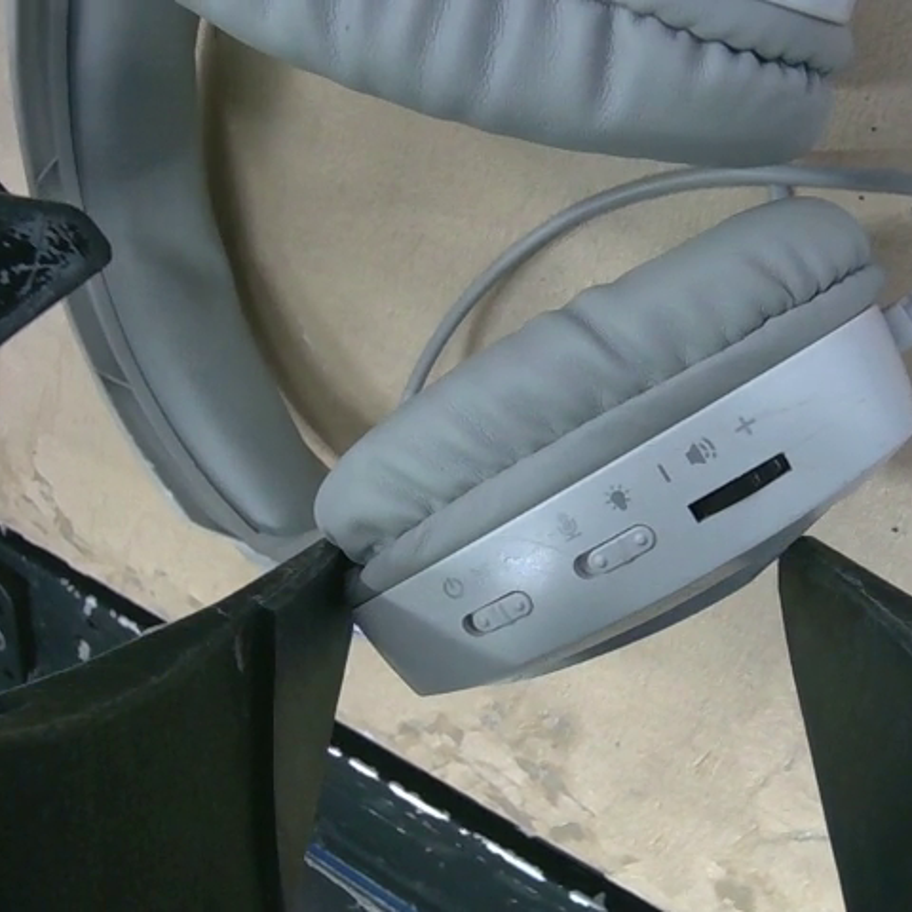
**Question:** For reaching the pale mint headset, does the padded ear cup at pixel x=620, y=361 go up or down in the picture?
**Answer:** up

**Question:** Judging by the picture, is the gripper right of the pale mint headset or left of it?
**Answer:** left

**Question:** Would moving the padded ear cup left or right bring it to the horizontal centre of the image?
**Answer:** left

